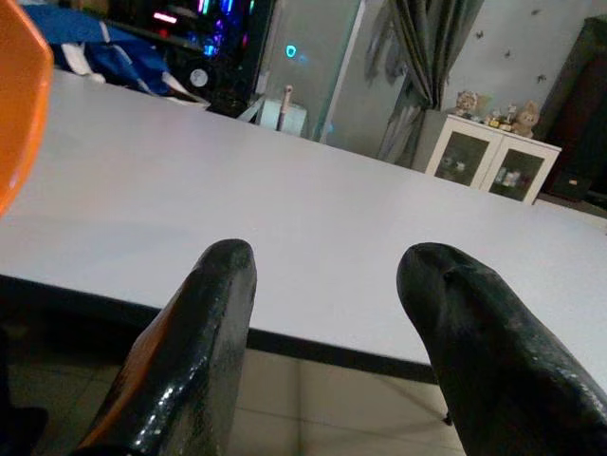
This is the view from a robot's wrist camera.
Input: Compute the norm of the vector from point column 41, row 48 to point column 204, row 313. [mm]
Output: 217
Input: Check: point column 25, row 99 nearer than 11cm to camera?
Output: no
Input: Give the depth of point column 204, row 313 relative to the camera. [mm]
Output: 65
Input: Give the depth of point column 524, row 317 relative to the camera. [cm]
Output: 6.6
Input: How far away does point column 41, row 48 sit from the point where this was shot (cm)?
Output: 20.7
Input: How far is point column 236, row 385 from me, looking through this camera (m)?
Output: 0.082
